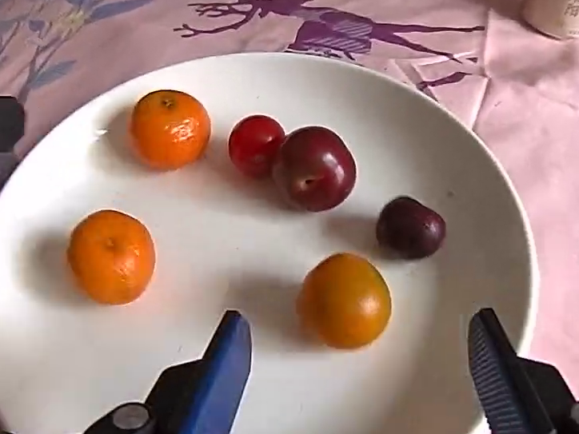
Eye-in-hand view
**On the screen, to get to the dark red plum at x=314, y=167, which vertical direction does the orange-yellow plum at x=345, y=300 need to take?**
up

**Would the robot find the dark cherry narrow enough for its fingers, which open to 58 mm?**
yes

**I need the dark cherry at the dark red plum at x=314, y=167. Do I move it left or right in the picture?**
left

